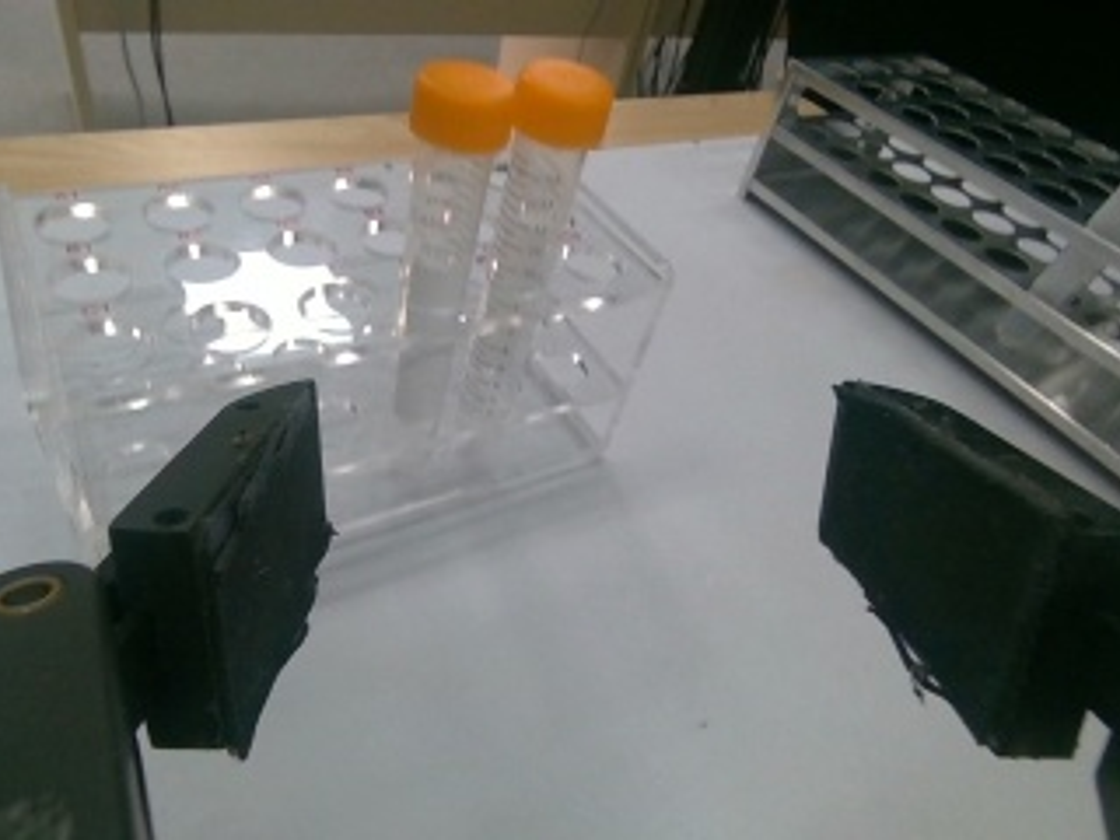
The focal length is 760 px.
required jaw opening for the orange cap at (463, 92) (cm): 1.8
